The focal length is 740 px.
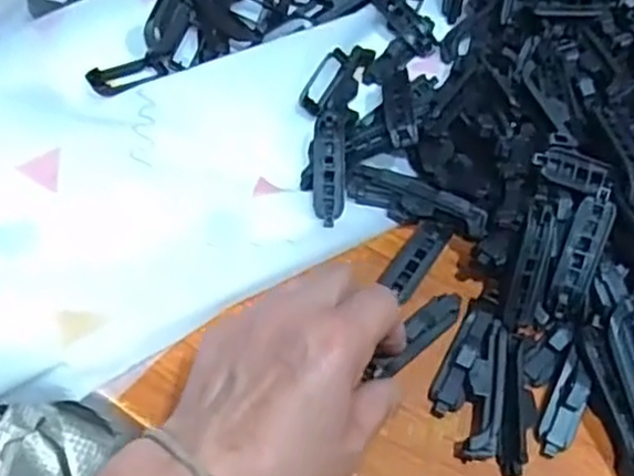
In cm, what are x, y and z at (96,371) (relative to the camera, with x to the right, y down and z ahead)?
(-11.3, 6.8, 37.8)

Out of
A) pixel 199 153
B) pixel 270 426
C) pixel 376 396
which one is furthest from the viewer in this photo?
pixel 199 153

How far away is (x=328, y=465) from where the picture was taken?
1.007ft

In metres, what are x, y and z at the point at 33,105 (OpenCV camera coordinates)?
(-0.170, -0.079, 0.443)

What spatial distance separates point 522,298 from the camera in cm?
40.1

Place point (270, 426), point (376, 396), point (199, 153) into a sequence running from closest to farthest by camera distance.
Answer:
1. point (270, 426)
2. point (376, 396)
3. point (199, 153)

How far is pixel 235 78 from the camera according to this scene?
1.585 feet

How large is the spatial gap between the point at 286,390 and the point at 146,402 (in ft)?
0.365

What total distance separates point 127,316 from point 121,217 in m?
0.059

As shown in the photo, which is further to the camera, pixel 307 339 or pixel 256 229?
pixel 256 229

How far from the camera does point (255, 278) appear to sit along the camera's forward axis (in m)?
0.416

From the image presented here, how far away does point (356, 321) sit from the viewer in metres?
0.322

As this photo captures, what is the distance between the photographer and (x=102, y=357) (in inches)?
15.05

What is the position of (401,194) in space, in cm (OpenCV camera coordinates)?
(4.9, -2.6, 42.9)

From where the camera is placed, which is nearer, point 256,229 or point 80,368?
point 80,368

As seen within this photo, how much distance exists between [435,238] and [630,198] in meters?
0.107

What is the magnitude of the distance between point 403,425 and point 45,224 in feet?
0.738

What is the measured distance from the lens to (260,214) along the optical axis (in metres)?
0.432

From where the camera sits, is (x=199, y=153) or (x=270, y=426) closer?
(x=270, y=426)

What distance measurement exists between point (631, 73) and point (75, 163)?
1.167 feet

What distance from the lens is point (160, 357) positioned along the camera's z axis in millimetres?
390

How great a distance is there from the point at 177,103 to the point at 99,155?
0.063 meters

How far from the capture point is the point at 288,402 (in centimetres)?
30.1
